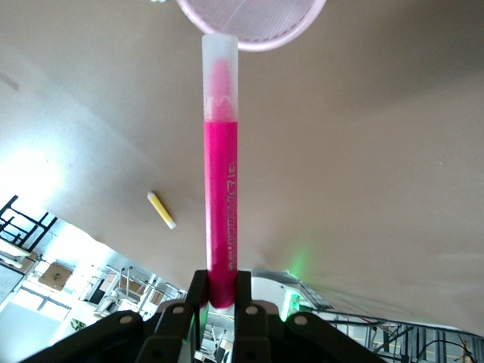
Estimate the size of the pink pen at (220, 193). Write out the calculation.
True size ≈ 12.1 cm
Endpoints: (220, 34), (220, 308)
Size in pixels = 308 − 34 = 274 px
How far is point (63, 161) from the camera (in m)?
0.665
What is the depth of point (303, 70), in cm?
28.2
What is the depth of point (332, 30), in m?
0.244
